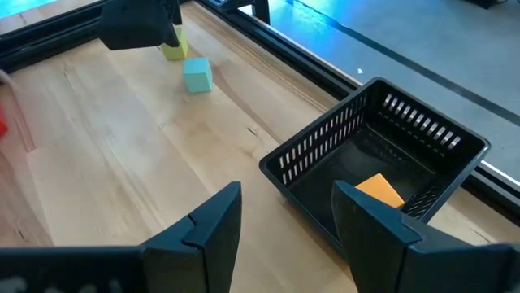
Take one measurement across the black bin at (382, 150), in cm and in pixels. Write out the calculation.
Real span ≈ 11.8 cm
Edge pixels: (328, 110), (433, 216)
Span in pixels = √((433 − 328)² + (216 − 110)²) = 149 px
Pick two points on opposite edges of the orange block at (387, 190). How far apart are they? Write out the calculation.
Real span ≈ 3.1 cm
Edge pixels: (366, 180), (401, 198)
Span in pixels = √((401 − 366)² + (198 − 180)²) = 39 px
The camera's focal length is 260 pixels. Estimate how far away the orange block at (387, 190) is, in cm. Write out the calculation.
Depth = focal length × real span / span in pixels = 260 × 3.1 / 39 = 20.7 cm
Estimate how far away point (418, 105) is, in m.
0.242
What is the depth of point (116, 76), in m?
0.364
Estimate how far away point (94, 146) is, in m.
0.293
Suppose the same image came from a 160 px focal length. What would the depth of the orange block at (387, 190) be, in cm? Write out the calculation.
Depth = focal length × real span / span in pixels = 160 × 3.1 / 39 = 12.7 cm
